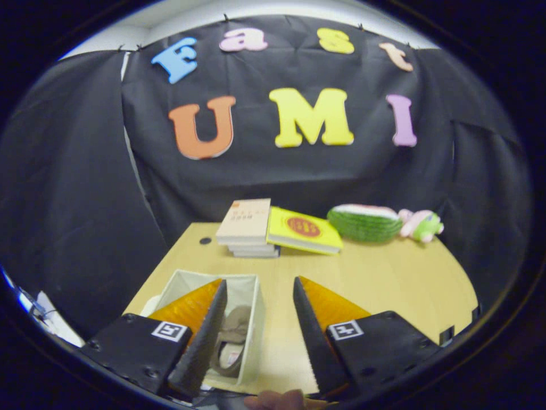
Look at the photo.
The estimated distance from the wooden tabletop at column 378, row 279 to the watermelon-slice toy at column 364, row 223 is 219 mm.
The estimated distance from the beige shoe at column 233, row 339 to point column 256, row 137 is 757 mm.
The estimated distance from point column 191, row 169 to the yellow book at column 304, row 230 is 571 mm.
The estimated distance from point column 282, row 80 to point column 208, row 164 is 524 mm.
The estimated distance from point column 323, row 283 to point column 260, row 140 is 630 mm.
